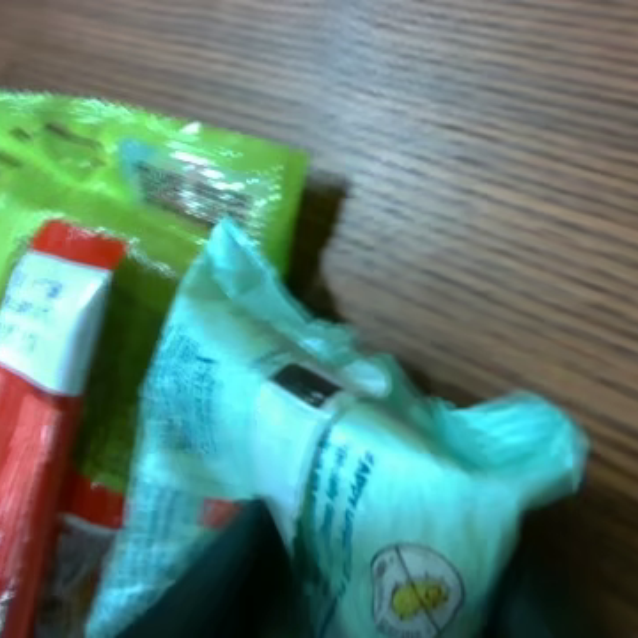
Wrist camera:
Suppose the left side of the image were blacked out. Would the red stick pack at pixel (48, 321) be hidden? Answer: Yes.
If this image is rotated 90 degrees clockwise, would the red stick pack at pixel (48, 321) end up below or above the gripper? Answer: Above.
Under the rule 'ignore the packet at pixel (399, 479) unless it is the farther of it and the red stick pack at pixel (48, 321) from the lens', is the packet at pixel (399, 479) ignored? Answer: Yes.
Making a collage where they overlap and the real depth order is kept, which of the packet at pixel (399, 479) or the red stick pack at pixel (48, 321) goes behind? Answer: The red stick pack.
